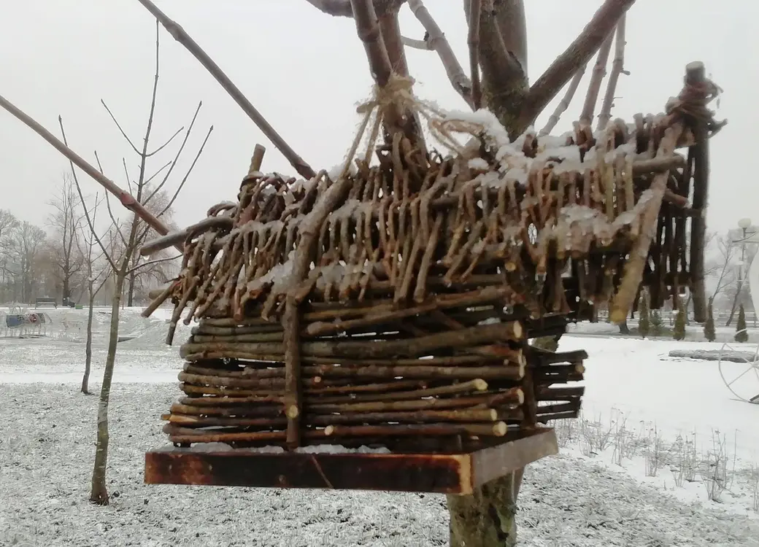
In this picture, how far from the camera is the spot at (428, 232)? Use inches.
63.9 inches.
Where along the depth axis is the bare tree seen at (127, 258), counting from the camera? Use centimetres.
457.2 centimetres.
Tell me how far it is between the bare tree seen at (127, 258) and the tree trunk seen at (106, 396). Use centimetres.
90.8 centimetres.
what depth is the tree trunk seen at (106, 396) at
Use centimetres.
482.0 centimetres.
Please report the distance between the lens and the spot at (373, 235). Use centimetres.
169.9 centimetres.
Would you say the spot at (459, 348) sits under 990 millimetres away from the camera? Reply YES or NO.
NO.
